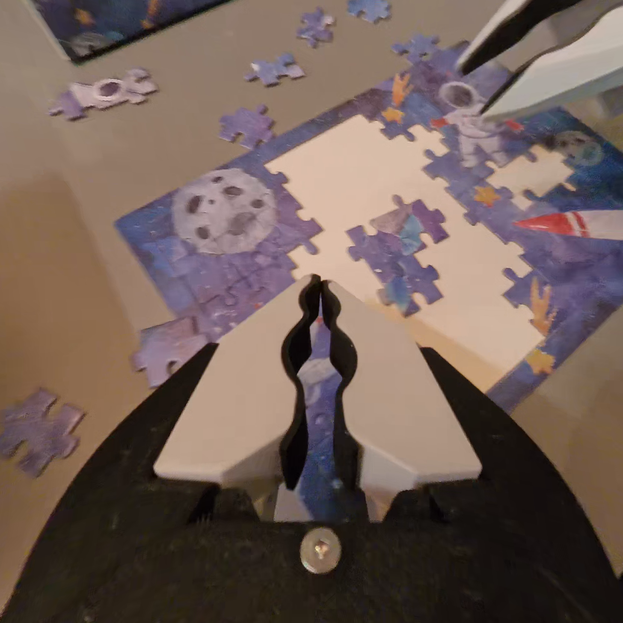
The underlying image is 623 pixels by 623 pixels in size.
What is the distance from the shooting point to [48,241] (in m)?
0.203

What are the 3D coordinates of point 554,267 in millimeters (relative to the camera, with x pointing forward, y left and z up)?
(197, -144, 26)

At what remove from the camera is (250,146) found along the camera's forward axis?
0.761 feet

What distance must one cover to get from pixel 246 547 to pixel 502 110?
180 millimetres

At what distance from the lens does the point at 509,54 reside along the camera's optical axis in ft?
0.887

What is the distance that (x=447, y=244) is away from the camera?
20.3 centimetres

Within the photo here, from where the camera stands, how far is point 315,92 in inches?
9.95

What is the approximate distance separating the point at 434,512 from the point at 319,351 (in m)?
0.122

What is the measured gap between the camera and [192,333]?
0.182m

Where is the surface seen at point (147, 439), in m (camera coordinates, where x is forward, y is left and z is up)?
(0.071, 0.033, -0.026)

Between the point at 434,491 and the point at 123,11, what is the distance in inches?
13.92

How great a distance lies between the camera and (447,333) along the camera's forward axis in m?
0.182

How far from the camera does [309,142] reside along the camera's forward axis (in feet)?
0.766

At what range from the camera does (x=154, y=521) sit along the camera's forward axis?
5.8 centimetres

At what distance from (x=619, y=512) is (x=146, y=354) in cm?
23.6

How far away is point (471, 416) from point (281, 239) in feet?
0.509

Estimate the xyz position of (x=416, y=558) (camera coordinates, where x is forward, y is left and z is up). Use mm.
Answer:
(48, -15, -35)

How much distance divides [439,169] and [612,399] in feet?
0.542
